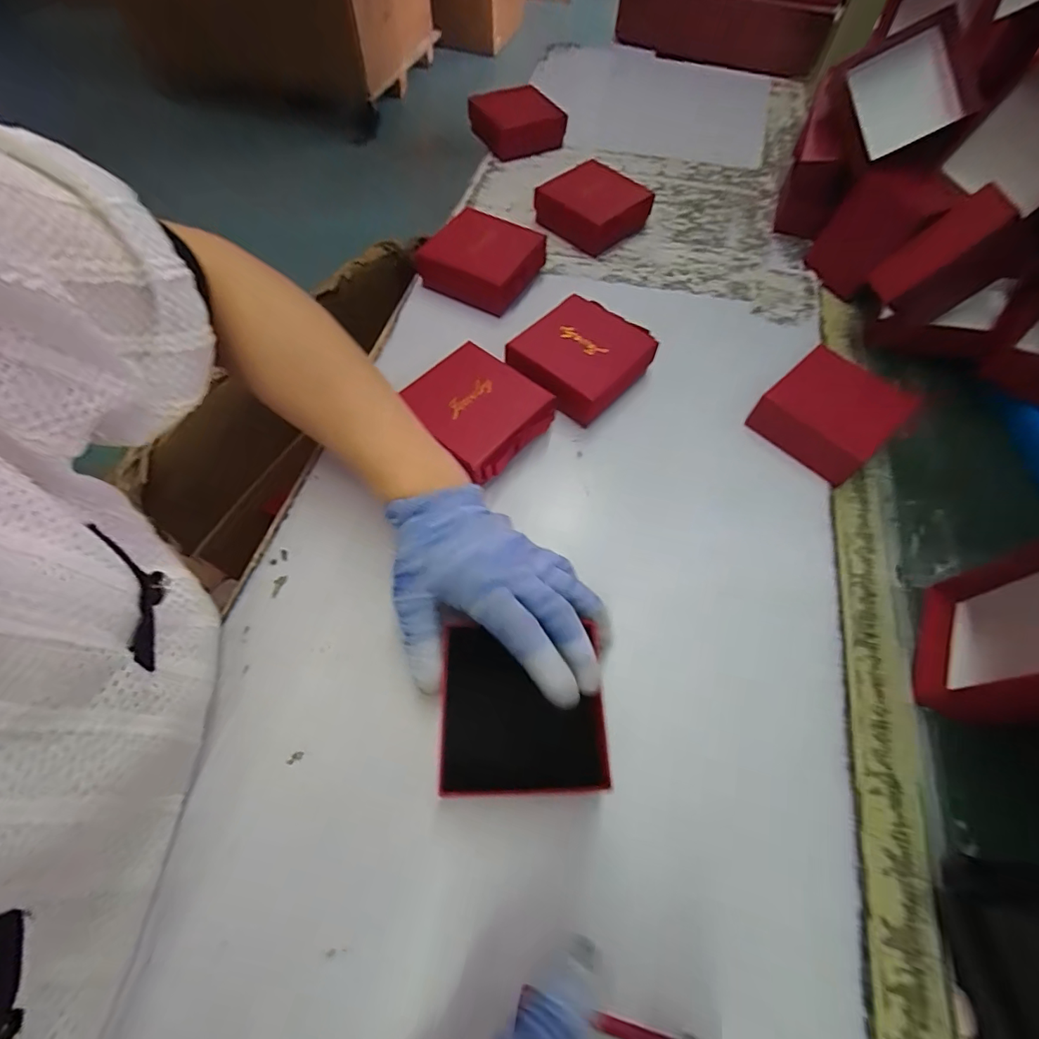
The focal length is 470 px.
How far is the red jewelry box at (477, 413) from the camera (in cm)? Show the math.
Opposite edges: (443, 359), (523, 449)
Actual size: about 9.3 cm
Apparent size = sqrt((523 - 443)^2 + (449 - 359)^2) = 120 px
Depth = focal length * actual size / apparent size = 470 * 9.3 / 120 = 36.4 cm
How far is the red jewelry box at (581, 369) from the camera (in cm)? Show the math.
Opposite edges: (543, 316), (626, 391)
Actual size: about 9.3 cm
Apparent size = sqrt((626 - 543)^2 + (391 - 316)^2) = 112 px
Depth = focal length * actual size / apparent size = 470 * 9.3 / 112 = 39.0 cm
